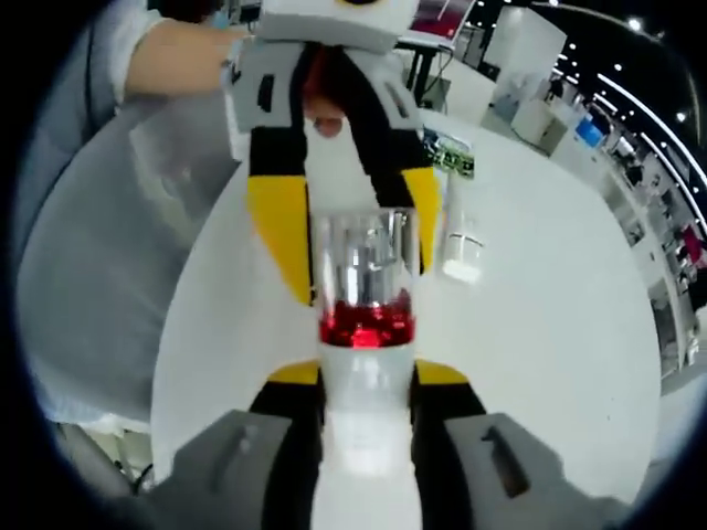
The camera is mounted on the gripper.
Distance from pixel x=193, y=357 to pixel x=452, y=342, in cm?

23.4 cm.

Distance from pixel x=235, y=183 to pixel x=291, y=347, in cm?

22.2 cm.

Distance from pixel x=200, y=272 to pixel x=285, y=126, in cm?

19.1 cm.

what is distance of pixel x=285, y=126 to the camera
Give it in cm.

7.3 cm.

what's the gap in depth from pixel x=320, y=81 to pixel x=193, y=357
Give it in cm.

4.1 cm.

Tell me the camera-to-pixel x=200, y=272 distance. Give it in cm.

19.1 cm.

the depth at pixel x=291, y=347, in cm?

17.2 cm.

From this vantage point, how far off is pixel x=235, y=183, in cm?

26.0 cm.

